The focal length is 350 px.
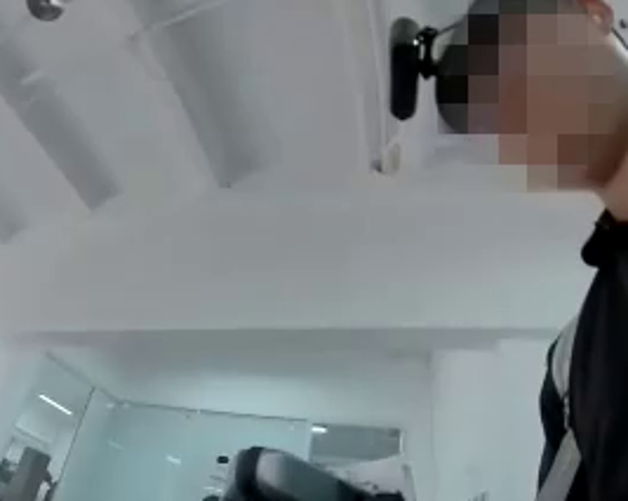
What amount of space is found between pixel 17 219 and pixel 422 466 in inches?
221.94

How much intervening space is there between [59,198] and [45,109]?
43.95 inches

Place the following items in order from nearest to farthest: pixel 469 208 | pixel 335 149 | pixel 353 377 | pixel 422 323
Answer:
pixel 422 323 < pixel 469 208 < pixel 335 149 < pixel 353 377

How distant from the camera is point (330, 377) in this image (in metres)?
4.081

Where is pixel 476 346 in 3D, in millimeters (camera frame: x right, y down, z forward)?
(953, 507, 2033)

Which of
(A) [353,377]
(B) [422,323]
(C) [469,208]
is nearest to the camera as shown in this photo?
(B) [422,323]

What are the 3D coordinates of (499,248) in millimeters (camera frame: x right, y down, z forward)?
(1154, -52, 2272)

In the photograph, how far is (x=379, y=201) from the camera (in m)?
2.707

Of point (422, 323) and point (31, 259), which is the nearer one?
point (422, 323)

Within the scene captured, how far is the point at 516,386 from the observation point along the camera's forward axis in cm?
173.8

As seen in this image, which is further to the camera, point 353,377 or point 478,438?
point 353,377

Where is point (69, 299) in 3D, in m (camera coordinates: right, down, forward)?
(-2.068, 0.336, 2.550)

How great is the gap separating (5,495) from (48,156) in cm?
314.1

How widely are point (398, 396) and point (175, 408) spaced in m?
2.801

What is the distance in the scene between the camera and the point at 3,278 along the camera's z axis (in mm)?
3035

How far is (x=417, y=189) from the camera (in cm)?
275.1

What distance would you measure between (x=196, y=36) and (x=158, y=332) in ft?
7.117

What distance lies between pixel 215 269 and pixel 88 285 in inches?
48.18

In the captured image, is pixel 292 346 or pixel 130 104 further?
pixel 130 104

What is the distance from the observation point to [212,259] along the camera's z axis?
2550 millimetres

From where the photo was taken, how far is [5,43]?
2.278 metres

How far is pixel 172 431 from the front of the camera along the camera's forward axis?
150.12 inches

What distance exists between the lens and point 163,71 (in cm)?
239.9
